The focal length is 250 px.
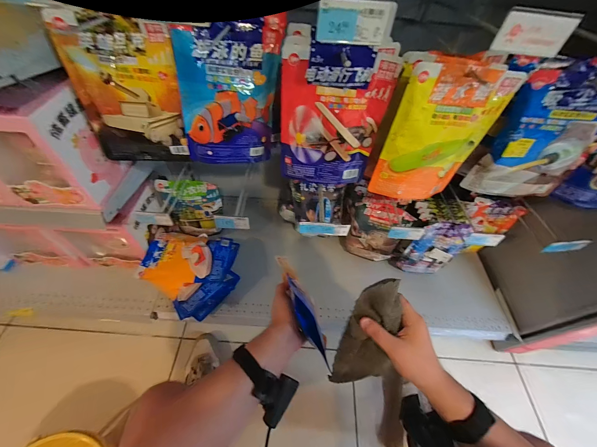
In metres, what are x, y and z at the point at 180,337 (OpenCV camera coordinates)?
(-0.412, 0.398, 0.892)

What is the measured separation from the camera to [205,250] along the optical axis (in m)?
0.806

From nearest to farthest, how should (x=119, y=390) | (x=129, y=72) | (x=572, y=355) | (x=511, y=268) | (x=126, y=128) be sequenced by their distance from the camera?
(x=129, y=72) → (x=126, y=128) → (x=119, y=390) → (x=511, y=268) → (x=572, y=355)

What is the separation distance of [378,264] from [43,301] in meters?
1.114

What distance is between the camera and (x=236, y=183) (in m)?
1.105

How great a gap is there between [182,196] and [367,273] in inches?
27.93

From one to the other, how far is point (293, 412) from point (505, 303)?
83.6 cm

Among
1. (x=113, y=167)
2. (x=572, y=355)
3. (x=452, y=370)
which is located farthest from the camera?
(x=572, y=355)

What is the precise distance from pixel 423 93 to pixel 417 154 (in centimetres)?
11.7

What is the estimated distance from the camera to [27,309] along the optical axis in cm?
80.2

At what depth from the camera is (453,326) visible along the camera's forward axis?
35.24 inches

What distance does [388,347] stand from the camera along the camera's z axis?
1.144 ft

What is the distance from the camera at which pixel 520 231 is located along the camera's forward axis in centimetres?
83.3

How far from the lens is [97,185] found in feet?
1.811

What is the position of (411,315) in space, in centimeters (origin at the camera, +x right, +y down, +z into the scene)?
(15.8, 12.8, 35.6)

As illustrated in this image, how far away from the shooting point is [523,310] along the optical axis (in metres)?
0.924

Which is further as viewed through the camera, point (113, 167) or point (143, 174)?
point (143, 174)

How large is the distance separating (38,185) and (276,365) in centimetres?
58.0

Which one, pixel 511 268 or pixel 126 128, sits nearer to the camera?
pixel 126 128

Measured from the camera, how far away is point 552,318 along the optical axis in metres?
0.822

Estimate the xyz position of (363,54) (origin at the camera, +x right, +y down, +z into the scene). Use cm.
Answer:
(10.2, -26.5, 39.9)

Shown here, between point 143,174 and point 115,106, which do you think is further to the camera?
point 143,174

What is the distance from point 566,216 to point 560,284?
245 millimetres
